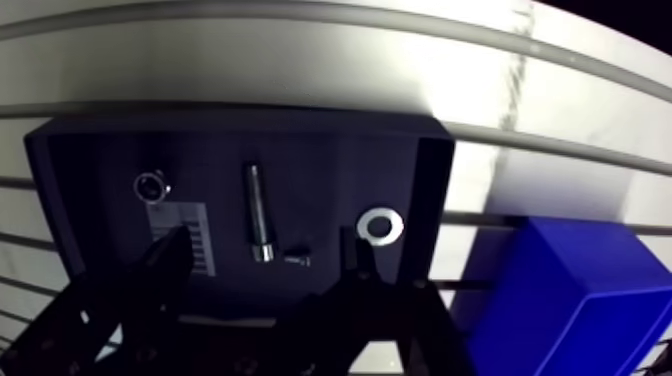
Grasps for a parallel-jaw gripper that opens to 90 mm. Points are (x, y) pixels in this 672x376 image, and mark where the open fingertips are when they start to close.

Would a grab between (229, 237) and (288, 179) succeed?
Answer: No

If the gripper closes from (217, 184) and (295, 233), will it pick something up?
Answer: No

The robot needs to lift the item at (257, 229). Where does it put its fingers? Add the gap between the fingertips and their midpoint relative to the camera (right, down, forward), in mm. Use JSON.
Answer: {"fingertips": [[213, 213], [303, 205]], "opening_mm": 48, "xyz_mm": [-38, 6, 192]}

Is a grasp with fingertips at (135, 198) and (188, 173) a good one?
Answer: Yes

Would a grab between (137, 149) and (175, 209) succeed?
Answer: Yes

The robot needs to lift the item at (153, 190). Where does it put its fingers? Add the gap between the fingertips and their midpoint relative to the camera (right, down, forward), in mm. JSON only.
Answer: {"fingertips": [[130, 154], [185, 206]], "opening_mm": 41, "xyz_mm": [-90, -9, 184]}

